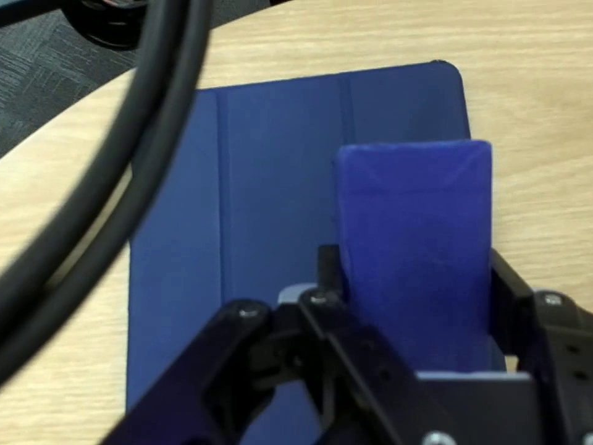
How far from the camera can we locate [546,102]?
0.838 ft

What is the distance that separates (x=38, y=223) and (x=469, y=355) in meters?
0.257

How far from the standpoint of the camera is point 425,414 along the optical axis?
0.240 ft

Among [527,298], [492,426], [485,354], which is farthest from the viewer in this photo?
[485,354]

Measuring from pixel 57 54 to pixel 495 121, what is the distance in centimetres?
124.7

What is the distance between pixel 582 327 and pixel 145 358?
214 millimetres

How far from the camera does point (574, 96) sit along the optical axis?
25.4 cm

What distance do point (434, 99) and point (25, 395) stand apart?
284mm

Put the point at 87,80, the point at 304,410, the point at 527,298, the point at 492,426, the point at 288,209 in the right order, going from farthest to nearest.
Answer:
1. the point at 87,80
2. the point at 288,209
3. the point at 304,410
4. the point at 527,298
5. the point at 492,426

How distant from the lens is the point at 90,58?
3.893 ft

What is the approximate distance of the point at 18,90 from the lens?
1.193 meters

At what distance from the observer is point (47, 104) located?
1176mm

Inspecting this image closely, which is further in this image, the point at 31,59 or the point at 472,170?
the point at 31,59

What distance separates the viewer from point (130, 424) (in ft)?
0.270

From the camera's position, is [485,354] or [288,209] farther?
[288,209]

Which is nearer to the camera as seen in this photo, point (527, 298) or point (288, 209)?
point (527, 298)

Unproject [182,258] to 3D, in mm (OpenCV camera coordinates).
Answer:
(-64, 20, 260)

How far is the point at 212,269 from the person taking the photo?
0.839ft

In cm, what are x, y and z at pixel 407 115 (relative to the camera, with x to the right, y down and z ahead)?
(6.4, -6.1, 25.6)

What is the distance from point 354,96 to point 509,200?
0.106 meters

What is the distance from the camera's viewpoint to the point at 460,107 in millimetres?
254

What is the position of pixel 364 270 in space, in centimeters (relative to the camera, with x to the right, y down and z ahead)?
(2.3, 1.6, 15.1)

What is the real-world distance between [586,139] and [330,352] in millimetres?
229
